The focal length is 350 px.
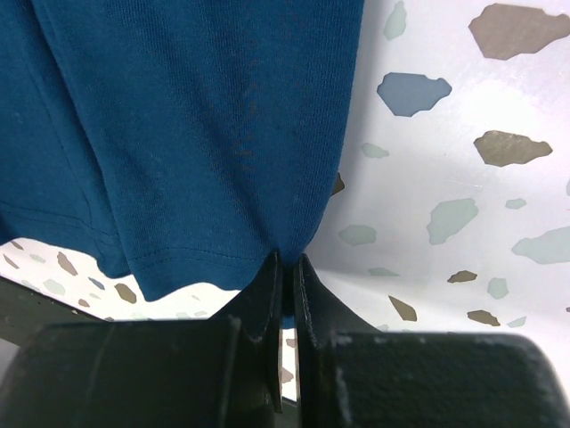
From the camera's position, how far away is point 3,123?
14.2cm

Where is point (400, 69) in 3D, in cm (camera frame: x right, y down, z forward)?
(2.9, -4.0, 9.4)

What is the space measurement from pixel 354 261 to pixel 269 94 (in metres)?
0.074

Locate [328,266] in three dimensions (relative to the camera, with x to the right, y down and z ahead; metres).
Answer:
(0.015, 0.020, 0.149)

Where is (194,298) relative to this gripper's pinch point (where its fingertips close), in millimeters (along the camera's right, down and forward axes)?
(-53, 26, 46)

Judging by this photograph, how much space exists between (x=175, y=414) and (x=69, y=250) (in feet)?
0.692

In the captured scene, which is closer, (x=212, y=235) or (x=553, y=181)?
(x=553, y=181)

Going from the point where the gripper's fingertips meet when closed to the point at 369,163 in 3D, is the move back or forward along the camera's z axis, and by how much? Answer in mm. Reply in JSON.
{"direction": "back", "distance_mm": 35}

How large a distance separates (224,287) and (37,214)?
0.102 metres

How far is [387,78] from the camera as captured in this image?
0.315ft

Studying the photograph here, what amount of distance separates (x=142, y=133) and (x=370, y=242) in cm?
9.4

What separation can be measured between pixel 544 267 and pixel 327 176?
0.082 metres

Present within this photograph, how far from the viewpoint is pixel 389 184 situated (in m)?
0.116

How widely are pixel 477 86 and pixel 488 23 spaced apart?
15 millimetres

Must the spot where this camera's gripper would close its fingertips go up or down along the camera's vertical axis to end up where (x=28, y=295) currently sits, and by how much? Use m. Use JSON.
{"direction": "down", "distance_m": 0.038}

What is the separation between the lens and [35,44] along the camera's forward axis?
0.114 m

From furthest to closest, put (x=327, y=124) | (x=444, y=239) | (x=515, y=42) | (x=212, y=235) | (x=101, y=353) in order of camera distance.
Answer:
1. (x=212, y=235)
2. (x=444, y=239)
3. (x=327, y=124)
4. (x=515, y=42)
5. (x=101, y=353)

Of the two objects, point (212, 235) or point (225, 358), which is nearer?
point (225, 358)

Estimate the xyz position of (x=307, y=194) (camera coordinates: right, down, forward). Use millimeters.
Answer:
(5, -8, 119)

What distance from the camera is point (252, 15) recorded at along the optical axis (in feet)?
0.307

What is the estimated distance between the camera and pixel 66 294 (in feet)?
0.790

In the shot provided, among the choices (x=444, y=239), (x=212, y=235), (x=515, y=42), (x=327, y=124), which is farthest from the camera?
(x=212, y=235)

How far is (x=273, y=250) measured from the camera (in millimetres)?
141

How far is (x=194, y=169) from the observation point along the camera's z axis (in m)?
0.128

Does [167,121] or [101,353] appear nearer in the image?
[101,353]

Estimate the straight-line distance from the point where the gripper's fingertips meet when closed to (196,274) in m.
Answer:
0.046

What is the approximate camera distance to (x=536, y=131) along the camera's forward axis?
3.68 inches
